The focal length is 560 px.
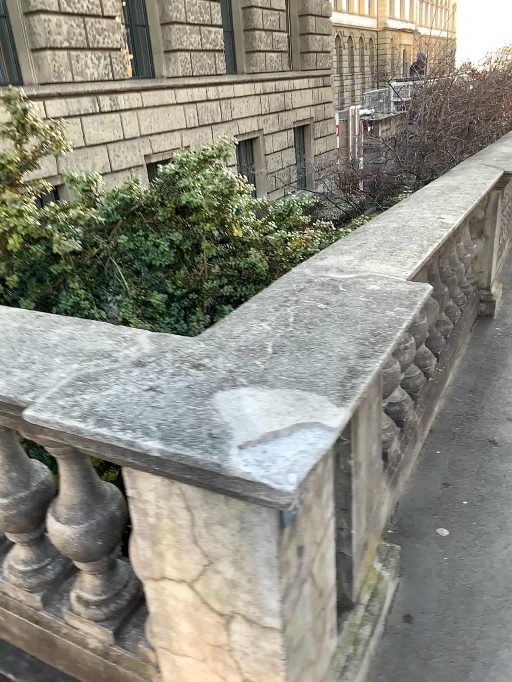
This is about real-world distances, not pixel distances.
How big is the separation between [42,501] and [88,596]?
0.30 meters

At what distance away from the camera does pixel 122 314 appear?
2742 mm

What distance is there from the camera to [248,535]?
1.04 m

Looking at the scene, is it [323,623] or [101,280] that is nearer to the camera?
[323,623]

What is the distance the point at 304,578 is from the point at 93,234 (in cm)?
205

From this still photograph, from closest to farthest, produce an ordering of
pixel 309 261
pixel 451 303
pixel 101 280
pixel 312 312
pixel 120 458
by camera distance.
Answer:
pixel 120 458 < pixel 312 312 < pixel 309 261 < pixel 101 280 < pixel 451 303

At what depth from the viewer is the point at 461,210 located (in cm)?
239

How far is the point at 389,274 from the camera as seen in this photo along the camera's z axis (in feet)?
5.25

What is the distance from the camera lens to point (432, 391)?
9.00 ft

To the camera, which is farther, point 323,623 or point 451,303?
point 451,303

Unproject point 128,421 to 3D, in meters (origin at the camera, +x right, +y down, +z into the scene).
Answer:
(-0.21, 0.15, 0.95)

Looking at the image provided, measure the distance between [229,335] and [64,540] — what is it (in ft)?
2.38

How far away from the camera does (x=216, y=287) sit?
2840 millimetres

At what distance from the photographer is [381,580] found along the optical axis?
5.75 ft

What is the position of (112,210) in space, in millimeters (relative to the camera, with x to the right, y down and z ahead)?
(-709, -611, 2801)

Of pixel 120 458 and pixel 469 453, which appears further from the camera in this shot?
pixel 469 453

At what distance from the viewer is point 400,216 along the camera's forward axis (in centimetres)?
236

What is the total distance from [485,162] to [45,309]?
2.91 m

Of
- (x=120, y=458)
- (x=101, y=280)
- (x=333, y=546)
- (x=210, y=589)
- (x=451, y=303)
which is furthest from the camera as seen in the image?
(x=451, y=303)

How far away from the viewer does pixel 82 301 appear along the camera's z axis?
2.72 meters

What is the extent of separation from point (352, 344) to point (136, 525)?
1.97 ft

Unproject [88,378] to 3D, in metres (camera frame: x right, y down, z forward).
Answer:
(-0.32, 0.09, 1.09)

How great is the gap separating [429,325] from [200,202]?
1.36 meters
